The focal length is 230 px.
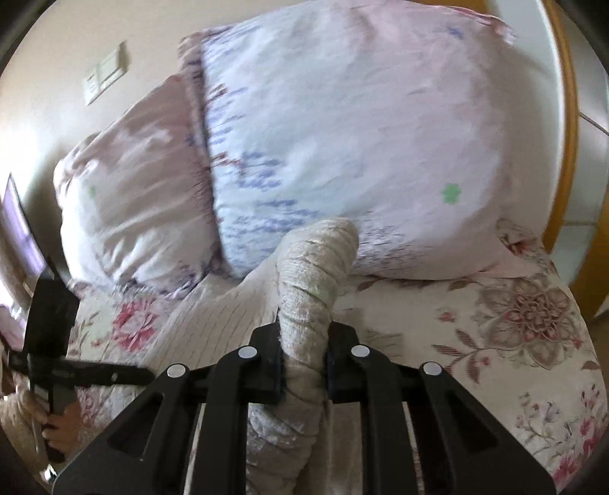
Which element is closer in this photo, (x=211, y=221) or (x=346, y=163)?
(x=346, y=163)

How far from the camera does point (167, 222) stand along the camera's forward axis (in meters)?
0.30

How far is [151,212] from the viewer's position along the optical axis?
0.29 meters

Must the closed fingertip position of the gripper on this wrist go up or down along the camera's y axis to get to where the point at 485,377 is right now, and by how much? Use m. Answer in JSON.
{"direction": "down", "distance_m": 0.095}

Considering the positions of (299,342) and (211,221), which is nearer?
(299,342)

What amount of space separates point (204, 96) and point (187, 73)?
0.06 metres

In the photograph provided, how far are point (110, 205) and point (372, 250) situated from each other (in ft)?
1.29

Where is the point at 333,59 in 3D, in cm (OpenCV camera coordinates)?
(3.1, -19.6, 18.5)

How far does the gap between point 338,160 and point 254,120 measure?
10.7 centimetres

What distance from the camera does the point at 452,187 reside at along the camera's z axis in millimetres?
205

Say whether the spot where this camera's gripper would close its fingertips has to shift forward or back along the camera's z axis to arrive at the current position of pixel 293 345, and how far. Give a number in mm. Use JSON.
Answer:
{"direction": "back", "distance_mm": 41}

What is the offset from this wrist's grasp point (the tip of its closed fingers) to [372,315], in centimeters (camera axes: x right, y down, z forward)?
(7.9, 4.3, 13.2)

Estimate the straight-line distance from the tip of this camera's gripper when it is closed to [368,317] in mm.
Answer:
155

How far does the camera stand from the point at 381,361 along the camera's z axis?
0.07m

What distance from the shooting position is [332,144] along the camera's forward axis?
219 millimetres

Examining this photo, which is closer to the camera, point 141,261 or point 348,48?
point 348,48

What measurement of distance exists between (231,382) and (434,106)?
0.27 m

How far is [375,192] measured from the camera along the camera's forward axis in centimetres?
22.8

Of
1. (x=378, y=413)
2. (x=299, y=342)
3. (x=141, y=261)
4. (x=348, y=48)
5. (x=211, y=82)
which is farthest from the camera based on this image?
(x=141, y=261)

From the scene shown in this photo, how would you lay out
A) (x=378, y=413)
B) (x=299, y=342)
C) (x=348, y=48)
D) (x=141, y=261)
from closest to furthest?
(x=378, y=413)
(x=299, y=342)
(x=348, y=48)
(x=141, y=261)

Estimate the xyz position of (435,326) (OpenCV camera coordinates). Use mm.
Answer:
(149, 89, 227)

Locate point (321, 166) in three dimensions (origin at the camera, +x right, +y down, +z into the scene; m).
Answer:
(0.017, -0.084, 0.231)

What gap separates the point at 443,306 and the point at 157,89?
496 mm

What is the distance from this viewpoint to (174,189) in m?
0.29

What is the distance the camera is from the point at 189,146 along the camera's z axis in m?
0.28

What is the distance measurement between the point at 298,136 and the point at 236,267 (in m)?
0.20

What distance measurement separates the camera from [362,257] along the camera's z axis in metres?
0.27
